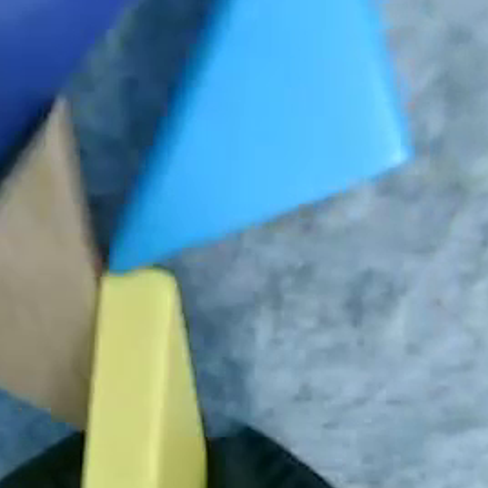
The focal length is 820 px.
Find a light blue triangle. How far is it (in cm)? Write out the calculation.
Location: (286, 73)
Edge pixels: (199, 51), (408, 141)
Size in the image = sqrt((408 - 199)^2 + (141 - 51)^2) = 228 px
Physical size: about 2.3 cm
Depth = focal length * physical size / size in the image = 820 * 2.3 / 228 = 8.3 cm
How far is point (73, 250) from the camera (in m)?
0.091
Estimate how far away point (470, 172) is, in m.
0.095
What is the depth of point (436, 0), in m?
0.085
